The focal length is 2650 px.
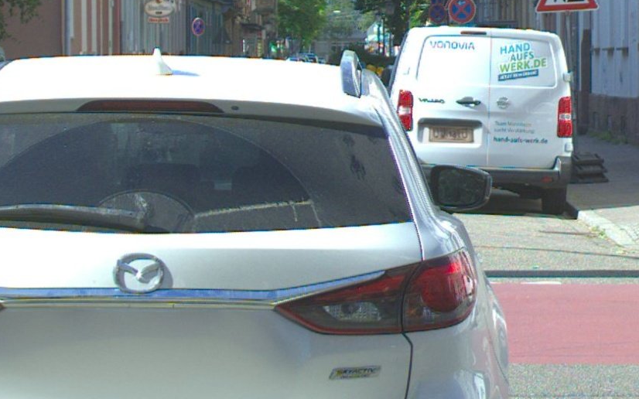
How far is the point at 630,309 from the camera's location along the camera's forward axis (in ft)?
47.7

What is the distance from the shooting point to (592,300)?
49.6ft

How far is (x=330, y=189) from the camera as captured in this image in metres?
6.42

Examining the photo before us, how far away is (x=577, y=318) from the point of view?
46.7 ft

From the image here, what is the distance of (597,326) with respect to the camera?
45.3 ft

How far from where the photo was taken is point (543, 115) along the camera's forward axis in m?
26.4

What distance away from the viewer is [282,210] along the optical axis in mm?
6088

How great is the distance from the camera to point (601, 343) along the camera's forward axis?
43.0 ft
